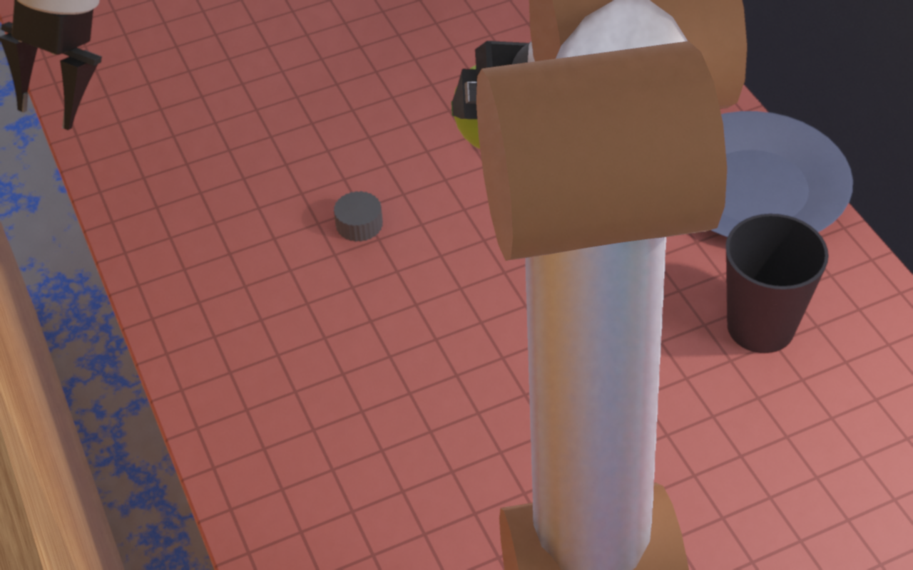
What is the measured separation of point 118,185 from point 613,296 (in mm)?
805

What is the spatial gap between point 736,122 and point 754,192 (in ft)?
0.287

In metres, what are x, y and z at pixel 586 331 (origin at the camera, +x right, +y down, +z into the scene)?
(0.070, 0.025, 0.775)

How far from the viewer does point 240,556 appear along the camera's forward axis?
1.162 meters

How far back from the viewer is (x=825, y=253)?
121.8cm

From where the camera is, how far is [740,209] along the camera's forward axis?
1388 mm

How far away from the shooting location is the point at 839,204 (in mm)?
1369

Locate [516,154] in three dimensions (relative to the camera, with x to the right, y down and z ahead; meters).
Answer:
(0.029, -0.062, 0.691)

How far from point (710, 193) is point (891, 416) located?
59.8 centimetres

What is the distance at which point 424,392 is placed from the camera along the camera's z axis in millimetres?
1263

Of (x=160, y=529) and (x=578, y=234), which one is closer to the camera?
(x=578, y=234)

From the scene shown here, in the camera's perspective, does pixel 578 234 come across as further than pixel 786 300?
No

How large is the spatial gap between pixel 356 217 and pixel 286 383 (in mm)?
188

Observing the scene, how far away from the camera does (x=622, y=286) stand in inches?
29.75

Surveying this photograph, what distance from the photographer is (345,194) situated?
1.390m

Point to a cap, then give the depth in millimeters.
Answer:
(358, 216), 1371 millimeters

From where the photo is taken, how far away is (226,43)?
62.05 inches

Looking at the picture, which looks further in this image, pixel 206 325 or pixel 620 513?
pixel 206 325
